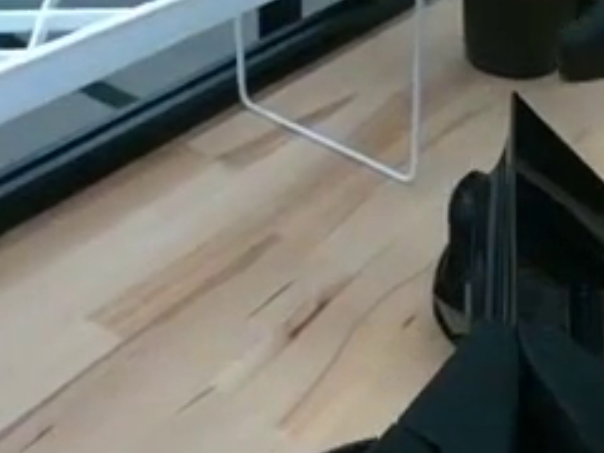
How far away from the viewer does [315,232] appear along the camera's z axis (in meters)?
0.39

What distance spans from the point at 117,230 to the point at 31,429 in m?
0.11

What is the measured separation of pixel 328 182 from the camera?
422 mm

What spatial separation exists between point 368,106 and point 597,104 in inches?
5.51

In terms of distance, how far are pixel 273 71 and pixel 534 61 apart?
0.16m

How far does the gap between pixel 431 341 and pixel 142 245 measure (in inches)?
5.59

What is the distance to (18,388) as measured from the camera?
1.083 feet

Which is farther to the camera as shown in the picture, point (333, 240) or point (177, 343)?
point (333, 240)

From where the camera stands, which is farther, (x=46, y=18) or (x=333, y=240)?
(x=333, y=240)

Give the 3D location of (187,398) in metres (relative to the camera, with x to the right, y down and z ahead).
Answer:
(-0.042, 0.065, 0.321)

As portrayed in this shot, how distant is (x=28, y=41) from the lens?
0.24m

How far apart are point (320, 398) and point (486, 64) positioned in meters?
0.27

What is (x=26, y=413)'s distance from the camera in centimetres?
32.2

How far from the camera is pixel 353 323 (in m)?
0.35

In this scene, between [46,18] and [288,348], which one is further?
[288,348]

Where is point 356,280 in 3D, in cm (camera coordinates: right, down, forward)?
(2.5, 2.4, 36.6)

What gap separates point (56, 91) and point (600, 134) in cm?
32.6

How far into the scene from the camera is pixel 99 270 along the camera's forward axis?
0.38 m

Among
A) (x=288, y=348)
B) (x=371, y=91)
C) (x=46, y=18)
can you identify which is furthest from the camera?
(x=371, y=91)

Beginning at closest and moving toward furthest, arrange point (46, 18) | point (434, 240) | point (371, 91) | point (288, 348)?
point (46, 18) < point (288, 348) < point (434, 240) < point (371, 91)

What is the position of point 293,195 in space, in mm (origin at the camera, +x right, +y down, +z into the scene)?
(-3, -16, 415)

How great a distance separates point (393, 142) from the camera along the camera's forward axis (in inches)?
17.67

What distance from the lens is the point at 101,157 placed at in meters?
0.43
